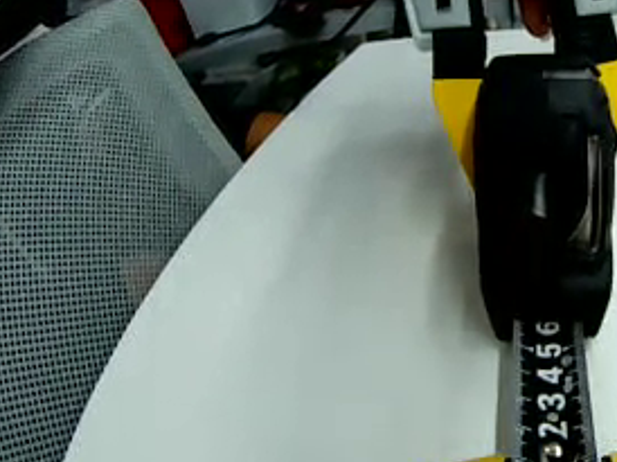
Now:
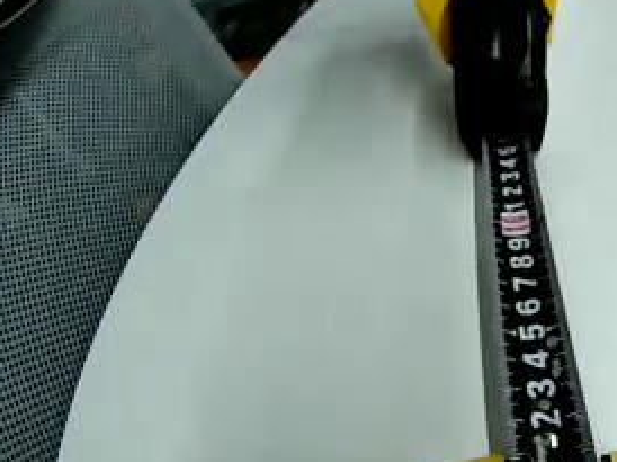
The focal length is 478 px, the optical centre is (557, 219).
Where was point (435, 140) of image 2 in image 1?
[458, 299]
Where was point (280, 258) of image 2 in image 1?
[251, 459]
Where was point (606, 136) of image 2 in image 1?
out of view
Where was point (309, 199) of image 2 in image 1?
[290, 374]
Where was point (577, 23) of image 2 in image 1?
out of view
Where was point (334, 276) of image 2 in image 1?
out of view
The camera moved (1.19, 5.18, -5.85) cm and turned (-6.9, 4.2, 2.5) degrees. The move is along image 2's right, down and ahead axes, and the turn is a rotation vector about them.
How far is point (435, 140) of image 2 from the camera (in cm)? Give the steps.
In image 1: (458, 299)
Lens distortion: small
With the camera's turn undone = (458, 299) rotated by (6.9, -4.2, -2.5) degrees = (425, 247)
Disparity in y = 247 - 140 = 107 px
Pixels from centre = 247 - 219 = 28 px
Depth = (focal length * move down - pixels from centre * move ahead) / disparity = (478 * 5.18 - 28 * (-5.85)) / 107 = (2476.04 - (-163.8)) / 107 = 2639.84 / 107 = 24.7 cm
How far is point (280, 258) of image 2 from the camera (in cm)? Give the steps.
In image 1: (251, 459)
Lens distortion: too large to triangulate
Depth by eye ≈ 17.7 cm
